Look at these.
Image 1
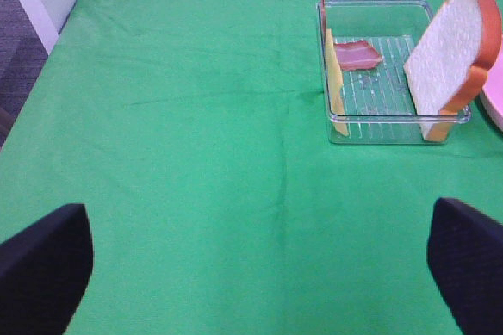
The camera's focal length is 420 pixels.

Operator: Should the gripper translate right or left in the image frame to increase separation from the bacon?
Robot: Left.
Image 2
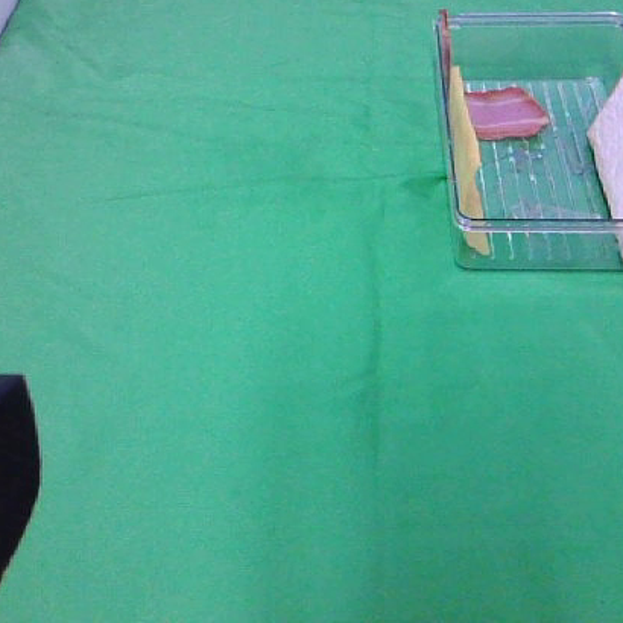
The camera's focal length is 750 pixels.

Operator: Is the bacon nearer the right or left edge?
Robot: Right.
